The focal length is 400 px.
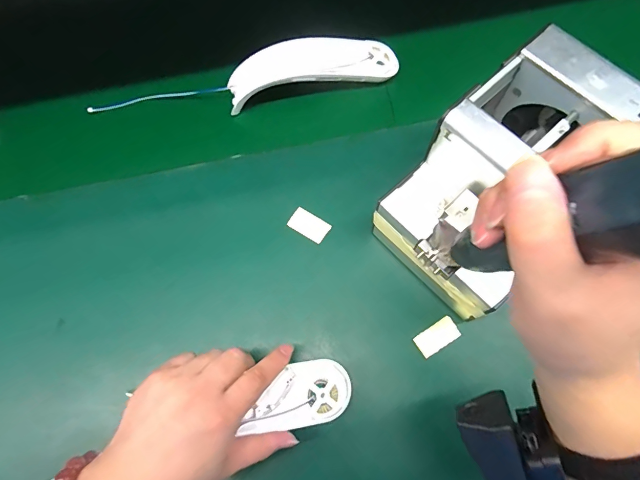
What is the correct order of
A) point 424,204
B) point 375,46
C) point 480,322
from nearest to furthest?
point 424,204
point 480,322
point 375,46

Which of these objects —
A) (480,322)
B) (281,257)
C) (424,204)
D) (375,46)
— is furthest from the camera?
(375,46)

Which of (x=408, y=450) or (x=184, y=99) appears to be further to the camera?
(x=184, y=99)

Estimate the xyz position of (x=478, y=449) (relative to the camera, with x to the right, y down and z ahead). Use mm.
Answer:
(90, 119, 226)

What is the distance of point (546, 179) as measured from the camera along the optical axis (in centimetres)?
14.7

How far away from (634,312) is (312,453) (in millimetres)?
286

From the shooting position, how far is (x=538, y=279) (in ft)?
0.484

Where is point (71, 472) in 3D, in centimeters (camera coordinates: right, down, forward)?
(-17.8, 16.7, 28.6)

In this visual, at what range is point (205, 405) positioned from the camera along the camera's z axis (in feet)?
0.945

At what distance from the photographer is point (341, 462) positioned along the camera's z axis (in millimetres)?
350

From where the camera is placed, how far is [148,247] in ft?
1.463

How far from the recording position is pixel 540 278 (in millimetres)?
147

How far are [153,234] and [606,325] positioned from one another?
41.5 cm

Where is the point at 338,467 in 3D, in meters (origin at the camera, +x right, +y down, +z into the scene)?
(0.016, 0.199, 0.348)

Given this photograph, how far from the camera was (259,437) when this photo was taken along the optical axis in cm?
32.0

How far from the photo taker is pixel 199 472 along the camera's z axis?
0.282m

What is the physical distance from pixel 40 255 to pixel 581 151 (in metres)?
0.515

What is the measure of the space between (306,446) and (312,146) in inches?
11.89

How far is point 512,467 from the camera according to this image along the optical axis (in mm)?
216

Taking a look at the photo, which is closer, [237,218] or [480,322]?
[480,322]

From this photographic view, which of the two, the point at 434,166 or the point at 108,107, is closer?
the point at 434,166

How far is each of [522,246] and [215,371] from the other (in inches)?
9.69

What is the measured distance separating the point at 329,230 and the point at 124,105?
1.012 feet
